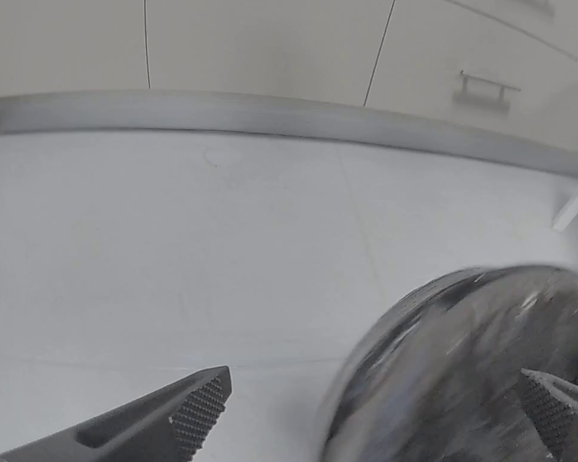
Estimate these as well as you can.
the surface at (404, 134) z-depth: 24.8 in.
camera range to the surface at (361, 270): 16.3 in.
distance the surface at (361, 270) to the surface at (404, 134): 14.9 in.
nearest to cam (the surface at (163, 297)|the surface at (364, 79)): The surface at (163, 297).
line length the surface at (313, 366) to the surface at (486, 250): 14.2 in.
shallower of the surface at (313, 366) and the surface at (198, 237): The surface at (313, 366).
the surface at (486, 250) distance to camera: 18.2 in.
